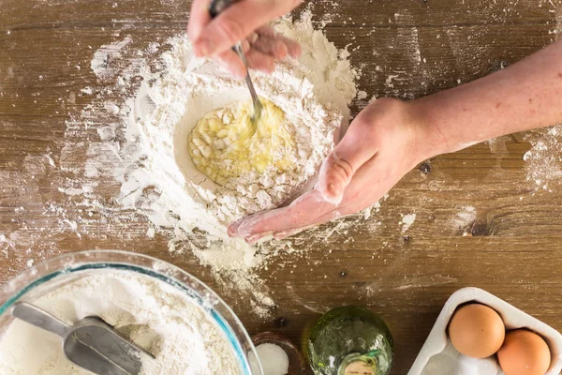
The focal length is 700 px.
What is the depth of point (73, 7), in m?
0.659
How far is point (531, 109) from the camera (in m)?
0.629
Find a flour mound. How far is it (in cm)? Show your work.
Position in the image: (214, 94)
Opposite edges: (133, 114), (330, 150)
Apparent span = sqrt((330 - 133)^2 + (150 - 114)^2) = 200 px
Physical span ≈ 18.1 cm
Depth = focal length * physical span / apparent span = 700 * 18.1 / 200 = 63.4 cm
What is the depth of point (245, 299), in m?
0.665
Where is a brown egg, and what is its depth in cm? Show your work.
Position in the image: (477, 331)
Opposite edges: (451, 319), (502, 342)
Apparent span = sqrt((502 - 451)^2 + (342 - 319)^2) = 56 px
Physical span ≈ 5.0 cm
Depth = focal length * physical span / apparent span = 700 * 5.0 / 56 = 62.5 cm
